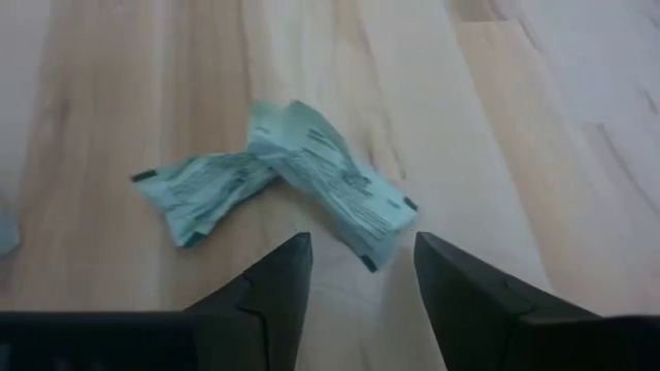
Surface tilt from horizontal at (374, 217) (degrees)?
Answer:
about 15 deg
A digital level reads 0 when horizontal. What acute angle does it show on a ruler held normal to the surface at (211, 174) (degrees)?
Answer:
about 62 deg
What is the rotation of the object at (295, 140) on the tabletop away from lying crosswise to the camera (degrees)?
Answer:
about 39 deg
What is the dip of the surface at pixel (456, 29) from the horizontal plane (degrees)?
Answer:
about 0 deg
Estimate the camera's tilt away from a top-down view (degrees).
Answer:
about 23 deg
